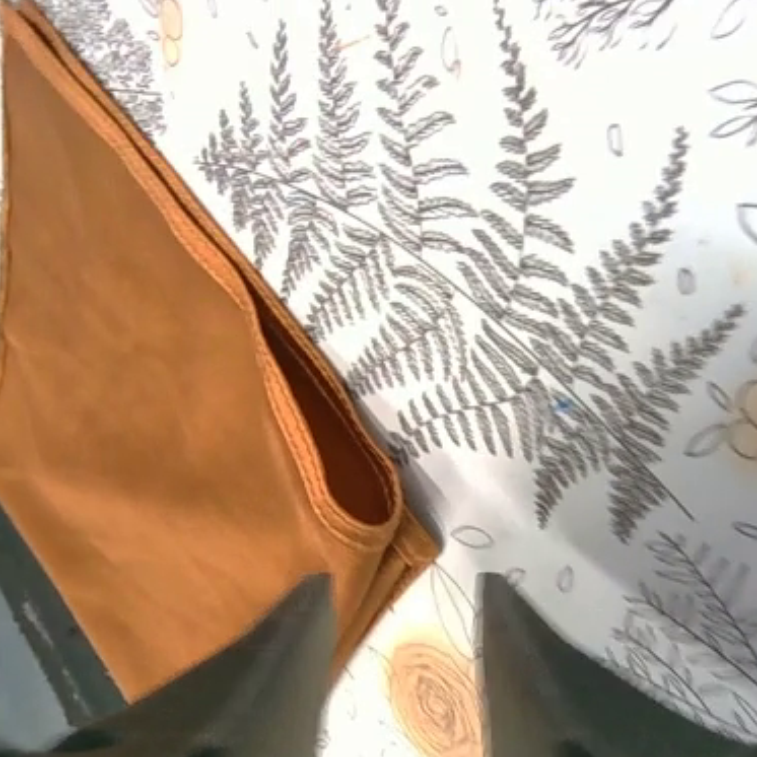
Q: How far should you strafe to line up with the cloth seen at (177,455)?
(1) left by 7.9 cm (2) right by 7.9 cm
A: (1) left by 7.9 cm
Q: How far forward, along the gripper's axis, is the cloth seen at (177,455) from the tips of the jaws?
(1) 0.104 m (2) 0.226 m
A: (1) 0.104 m
